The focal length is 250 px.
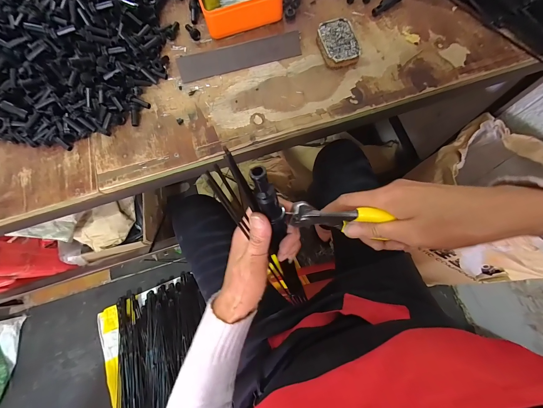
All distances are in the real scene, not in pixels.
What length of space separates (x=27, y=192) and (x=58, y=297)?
0.933 metres

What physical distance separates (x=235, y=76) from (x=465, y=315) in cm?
117.9

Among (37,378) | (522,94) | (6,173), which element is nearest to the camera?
(6,173)

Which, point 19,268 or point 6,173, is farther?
point 19,268

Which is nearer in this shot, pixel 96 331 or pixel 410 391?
pixel 410 391

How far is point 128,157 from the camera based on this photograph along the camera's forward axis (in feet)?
1.332

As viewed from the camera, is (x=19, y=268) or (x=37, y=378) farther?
(x=37, y=378)

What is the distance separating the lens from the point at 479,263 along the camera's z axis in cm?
62.3

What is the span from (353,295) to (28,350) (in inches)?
51.64

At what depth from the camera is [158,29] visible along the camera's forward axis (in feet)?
1.497

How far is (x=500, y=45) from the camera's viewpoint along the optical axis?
1.366ft

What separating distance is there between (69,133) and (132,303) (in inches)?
32.99

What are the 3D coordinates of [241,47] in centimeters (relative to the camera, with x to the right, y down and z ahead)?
(-5.3, -27.9, 44.3)

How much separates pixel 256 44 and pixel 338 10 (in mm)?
173

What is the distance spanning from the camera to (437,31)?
44.0 centimetres

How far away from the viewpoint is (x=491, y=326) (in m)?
0.864

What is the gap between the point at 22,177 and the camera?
0.402 m

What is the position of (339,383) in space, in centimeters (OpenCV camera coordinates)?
(6.2, 16.4, 22.6)

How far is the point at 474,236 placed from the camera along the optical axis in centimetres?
19.4

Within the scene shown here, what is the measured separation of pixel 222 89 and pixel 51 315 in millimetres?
1219

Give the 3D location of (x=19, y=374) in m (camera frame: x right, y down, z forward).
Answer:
(-0.983, 0.664, 0.966)

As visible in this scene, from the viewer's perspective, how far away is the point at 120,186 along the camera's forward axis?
0.402 metres

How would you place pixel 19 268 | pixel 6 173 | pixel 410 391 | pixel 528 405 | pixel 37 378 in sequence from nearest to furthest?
pixel 528 405 → pixel 410 391 → pixel 6 173 → pixel 19 268 → pixel 37 378
